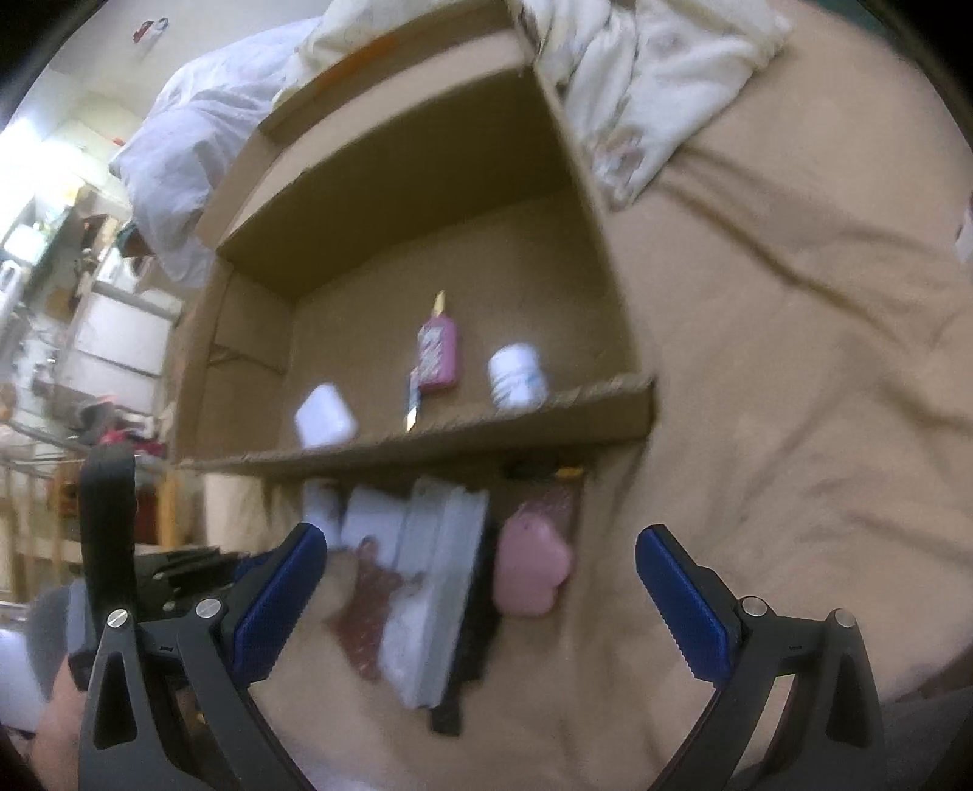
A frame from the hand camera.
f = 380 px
the pink bottle near (x=437, y=336) measured width: 0.9 inches
distance from the pink bottle near (x=437, y=336) to the cardboard box near (x=427, y=166): 4.4 inches
